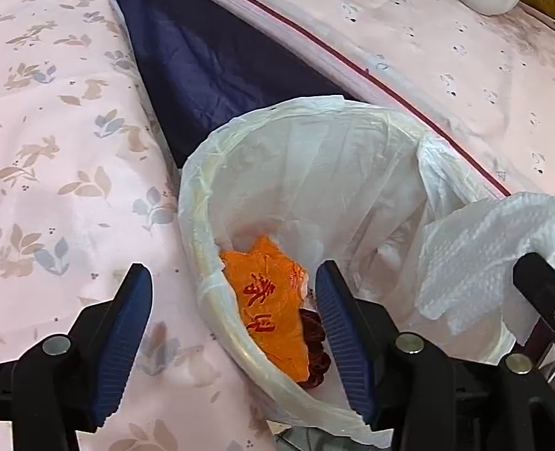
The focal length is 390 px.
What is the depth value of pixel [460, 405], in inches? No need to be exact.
~3in

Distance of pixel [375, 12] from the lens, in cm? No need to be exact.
~39cm

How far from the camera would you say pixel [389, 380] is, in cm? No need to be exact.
~8cm

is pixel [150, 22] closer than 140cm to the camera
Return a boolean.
true

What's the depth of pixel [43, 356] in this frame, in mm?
~70mm

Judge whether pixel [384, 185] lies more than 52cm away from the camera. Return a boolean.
false

